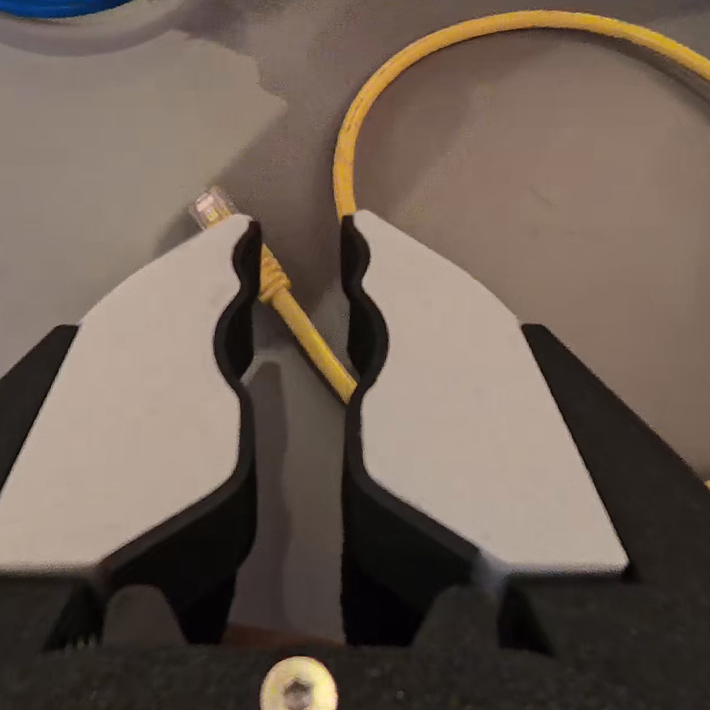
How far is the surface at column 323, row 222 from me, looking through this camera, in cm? 19.4 centimetres or so.
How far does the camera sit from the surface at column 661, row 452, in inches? I'd say 3.1 inches.
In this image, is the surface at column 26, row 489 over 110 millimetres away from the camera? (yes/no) No.
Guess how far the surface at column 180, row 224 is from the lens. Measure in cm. Maybe 18.7 centimetres.
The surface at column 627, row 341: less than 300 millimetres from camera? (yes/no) Yes.
